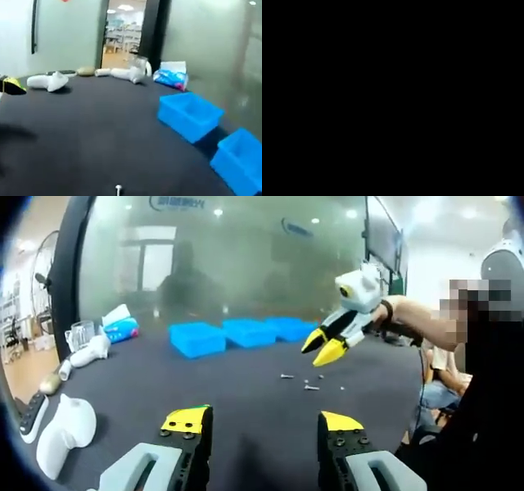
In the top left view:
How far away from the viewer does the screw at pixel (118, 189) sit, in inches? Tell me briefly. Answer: The camera is 6.4 inches from the screw at pixel (118, 189).
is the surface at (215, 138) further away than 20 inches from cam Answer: no
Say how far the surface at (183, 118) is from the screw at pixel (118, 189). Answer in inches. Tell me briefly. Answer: Straight line: 7.7 inches.
